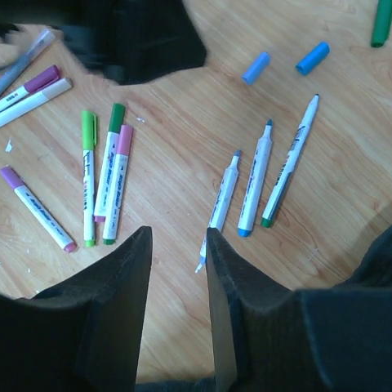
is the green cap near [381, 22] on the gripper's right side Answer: Yes.
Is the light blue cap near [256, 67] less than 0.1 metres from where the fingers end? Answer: No.
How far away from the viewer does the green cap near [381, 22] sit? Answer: 0.277 metres.
